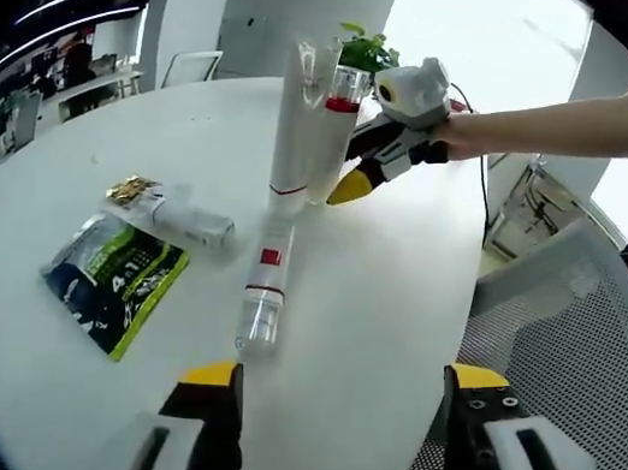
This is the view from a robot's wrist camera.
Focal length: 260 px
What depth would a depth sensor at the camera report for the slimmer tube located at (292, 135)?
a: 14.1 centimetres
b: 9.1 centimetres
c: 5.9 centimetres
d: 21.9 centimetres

d

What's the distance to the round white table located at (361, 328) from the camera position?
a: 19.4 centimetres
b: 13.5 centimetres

a

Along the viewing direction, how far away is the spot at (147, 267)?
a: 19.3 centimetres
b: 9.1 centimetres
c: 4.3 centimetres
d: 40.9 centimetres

a

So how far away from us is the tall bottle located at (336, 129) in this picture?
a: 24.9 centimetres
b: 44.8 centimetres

a

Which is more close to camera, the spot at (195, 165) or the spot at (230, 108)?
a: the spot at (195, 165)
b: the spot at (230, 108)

a

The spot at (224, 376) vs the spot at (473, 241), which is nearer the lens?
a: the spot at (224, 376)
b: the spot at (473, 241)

a

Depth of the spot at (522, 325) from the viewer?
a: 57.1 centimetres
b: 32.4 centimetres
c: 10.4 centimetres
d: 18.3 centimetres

d

